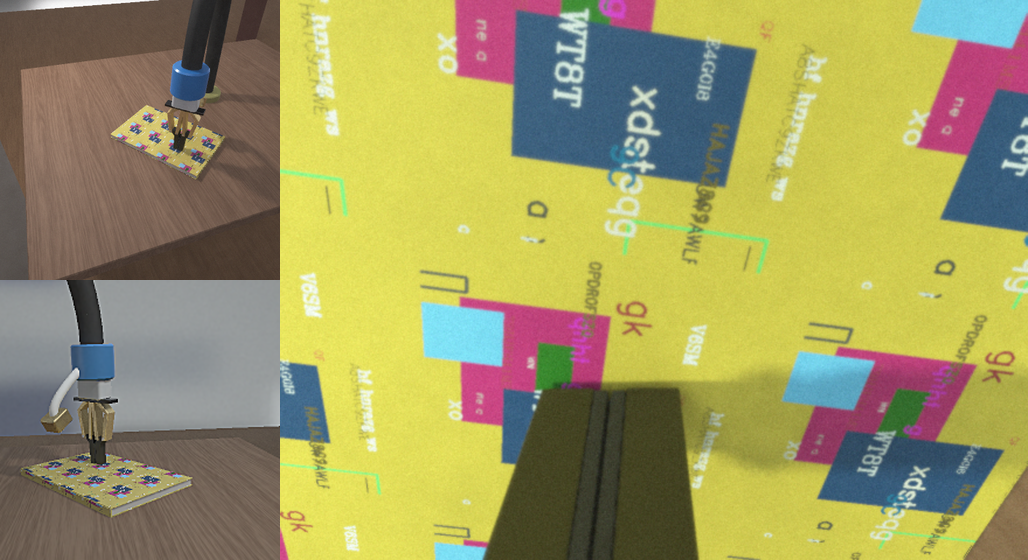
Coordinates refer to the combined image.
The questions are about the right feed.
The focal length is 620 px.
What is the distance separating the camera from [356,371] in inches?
4.00

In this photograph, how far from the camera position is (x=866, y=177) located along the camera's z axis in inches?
3.26

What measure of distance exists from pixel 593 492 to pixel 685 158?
46 mm

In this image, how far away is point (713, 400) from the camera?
4.09 inches

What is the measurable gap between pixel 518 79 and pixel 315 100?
26 millimetres

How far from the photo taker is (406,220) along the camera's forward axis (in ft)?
0.285

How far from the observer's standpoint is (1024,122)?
0.078 m

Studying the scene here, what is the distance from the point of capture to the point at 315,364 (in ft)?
0.331

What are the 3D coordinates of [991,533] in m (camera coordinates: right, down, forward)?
(0.076, 0.057, 0.140)

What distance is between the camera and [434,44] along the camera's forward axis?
74 mm

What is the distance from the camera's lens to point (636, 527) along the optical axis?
7.7 centimetres

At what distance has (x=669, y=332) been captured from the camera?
0.097 meters

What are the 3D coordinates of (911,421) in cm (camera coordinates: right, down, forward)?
(4.4, 2.4, 10.6)

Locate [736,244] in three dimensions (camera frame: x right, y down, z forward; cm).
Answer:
(1.2, -0.5, 8.8)
